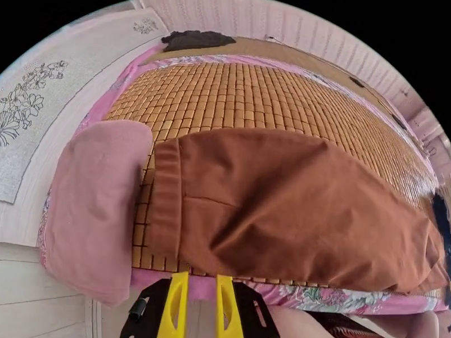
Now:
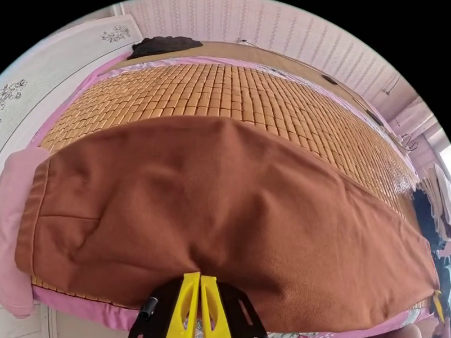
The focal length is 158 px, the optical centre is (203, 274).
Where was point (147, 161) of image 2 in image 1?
[288, 170]
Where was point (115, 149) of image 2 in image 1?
[258, 152]
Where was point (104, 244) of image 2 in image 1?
[261, 231]
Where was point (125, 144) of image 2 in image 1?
[267, 150]
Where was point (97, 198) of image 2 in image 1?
[250, 191]
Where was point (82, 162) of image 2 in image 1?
[227, 155]
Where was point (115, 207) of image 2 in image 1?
[269, 203]
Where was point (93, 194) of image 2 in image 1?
[245, 187]
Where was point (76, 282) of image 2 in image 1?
[223, 263]
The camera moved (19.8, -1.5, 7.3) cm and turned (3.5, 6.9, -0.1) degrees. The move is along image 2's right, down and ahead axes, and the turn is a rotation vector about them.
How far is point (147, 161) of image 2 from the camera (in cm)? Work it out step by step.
Match in image 1: (288, 170)
Lens distortion: too large to triangulate
Estimated depth ≈ 17.5 cm
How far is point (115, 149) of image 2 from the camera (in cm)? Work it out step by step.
Match in image 1: (258, 152)
Lens distortion: too large to triangulate
Estimated depth ≈ 16.7 cm
